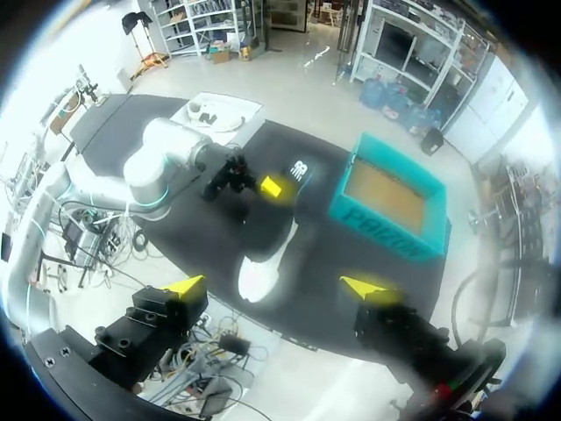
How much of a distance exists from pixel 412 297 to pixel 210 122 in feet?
3.562

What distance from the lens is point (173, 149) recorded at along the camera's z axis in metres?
0.356

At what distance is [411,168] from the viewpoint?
0.531m

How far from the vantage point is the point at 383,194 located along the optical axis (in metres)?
0.616

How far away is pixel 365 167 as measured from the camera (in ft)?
2.153

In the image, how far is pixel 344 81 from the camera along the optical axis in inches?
85.44

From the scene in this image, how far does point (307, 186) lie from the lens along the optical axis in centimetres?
63.8

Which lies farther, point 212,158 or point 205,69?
point 205,69

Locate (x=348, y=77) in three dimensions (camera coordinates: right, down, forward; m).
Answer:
(1.188, -2.175, 2.220)

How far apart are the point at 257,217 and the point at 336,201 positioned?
0.887 ft

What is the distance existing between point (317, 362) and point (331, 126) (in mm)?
2186

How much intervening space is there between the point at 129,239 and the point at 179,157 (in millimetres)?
1588

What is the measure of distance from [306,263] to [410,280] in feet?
1.350

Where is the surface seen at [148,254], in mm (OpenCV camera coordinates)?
(-1100, 367, 1314)

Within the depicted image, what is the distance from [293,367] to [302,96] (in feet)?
9.109

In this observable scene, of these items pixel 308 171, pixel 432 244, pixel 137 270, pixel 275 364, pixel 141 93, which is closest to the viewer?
pixel 308 171

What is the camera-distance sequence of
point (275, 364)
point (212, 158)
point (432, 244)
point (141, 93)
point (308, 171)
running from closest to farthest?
point (212, 158)
point (308, 171)
point (432, 244)
point (275, 364)
point (141, 93)

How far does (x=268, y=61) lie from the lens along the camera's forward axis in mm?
2415

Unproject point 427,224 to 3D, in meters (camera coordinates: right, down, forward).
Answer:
(0.592, 0.048, 0.536)

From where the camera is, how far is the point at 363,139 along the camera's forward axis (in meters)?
0.571

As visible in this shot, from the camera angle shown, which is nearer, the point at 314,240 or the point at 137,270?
the point at 314,240

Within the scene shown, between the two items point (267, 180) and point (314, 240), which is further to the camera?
point (314, 240)

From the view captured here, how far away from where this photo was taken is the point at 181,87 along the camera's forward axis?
225.2cm
